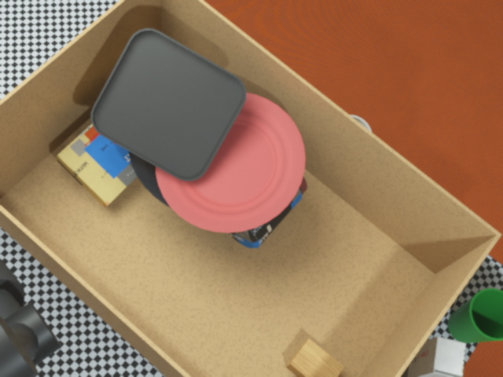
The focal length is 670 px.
camera to the cup at pixel [482, 316] distance pls
Round it. -> Looks like 41 inches.
How far back from the lens is the tray at pixel [168, 104]? Round it. -> Close to 36 inches.
camera to the surface at [136, 209] distance pls
Round it. -> Maybe 41 inches.
camera to the block at pixel [313, 362] distance pls
Round it. -> It's roughly 38 inches from the lens.
